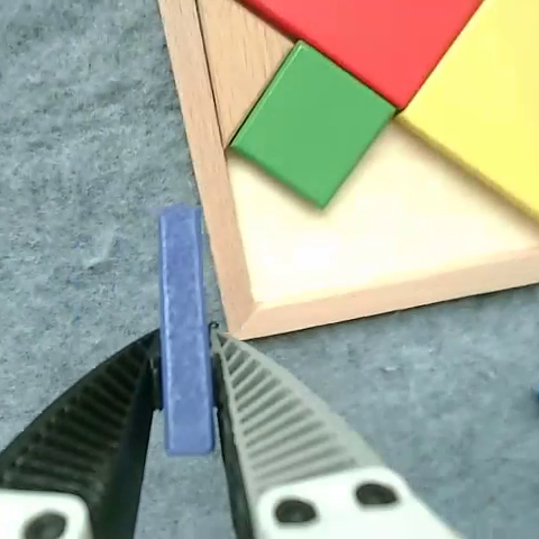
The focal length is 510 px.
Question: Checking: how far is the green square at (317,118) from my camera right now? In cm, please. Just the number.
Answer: 14.9

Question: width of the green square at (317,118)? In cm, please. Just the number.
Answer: 3.4

